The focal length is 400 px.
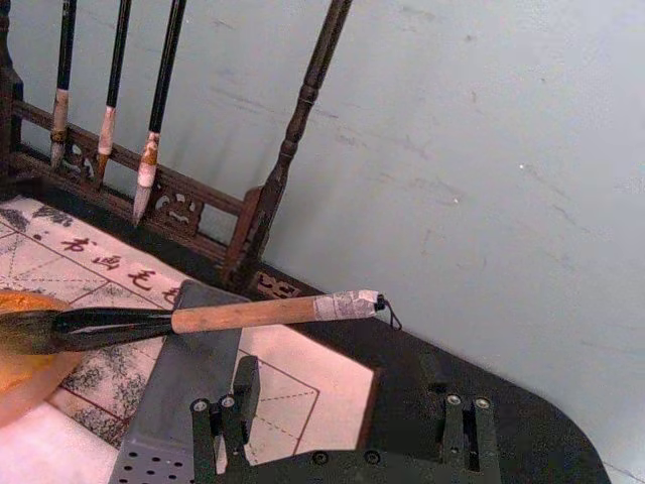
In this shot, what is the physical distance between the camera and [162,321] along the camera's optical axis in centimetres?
22.5

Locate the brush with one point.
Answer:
(242,315)

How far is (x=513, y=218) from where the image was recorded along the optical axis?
37.6cm

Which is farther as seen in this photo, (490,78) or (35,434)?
(490,78)

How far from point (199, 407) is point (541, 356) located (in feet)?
1.30

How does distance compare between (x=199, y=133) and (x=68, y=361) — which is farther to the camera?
(x=199, y=133)

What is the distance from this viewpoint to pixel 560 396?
42.3 cm

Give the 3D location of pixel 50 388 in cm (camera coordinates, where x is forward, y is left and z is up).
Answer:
(23.6, 16.1, -8.8)

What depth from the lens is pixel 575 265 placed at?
1.232ft

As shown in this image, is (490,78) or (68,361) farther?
(490,78)

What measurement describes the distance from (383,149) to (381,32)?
103mm

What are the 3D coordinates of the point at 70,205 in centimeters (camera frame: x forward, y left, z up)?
(41.7, 26.5, 3.9)

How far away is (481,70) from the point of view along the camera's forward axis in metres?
0.34

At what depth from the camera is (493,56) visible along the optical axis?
33.4 cm

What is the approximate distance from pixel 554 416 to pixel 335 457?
15.73 inches

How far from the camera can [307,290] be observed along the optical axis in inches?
17.44

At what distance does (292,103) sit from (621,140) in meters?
0.29

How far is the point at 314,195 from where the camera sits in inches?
16.66
